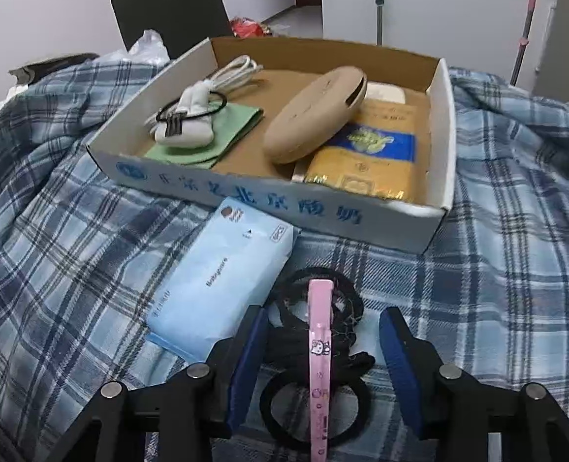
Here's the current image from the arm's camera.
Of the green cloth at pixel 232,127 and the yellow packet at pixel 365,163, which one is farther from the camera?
The green cloth.
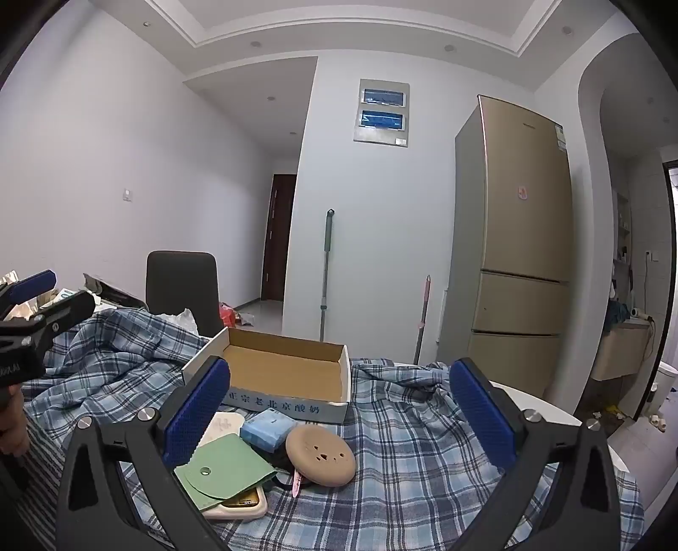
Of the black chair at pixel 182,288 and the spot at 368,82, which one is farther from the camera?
The spot at 368,82.
